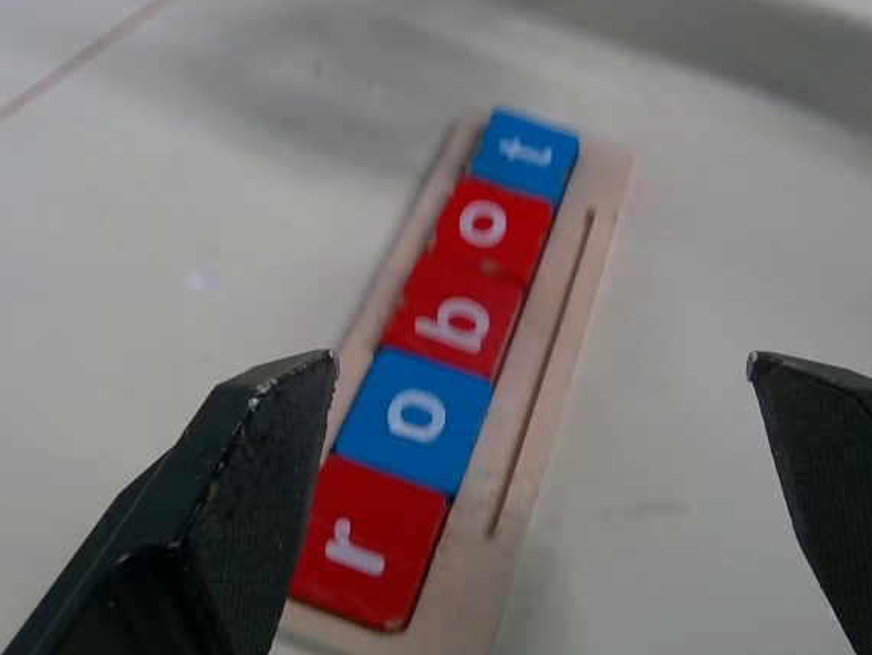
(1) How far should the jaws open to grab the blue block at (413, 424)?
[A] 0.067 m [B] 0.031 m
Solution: [B]
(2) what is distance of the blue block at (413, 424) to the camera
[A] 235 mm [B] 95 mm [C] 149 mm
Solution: [C]
